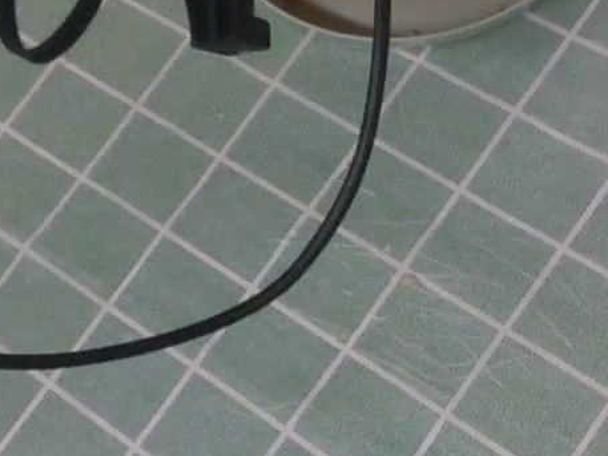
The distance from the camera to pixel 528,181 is 0.489 m.
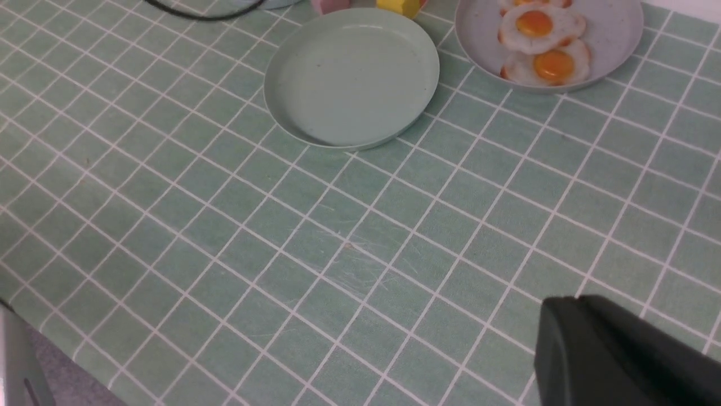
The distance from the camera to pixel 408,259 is 0.459 m.
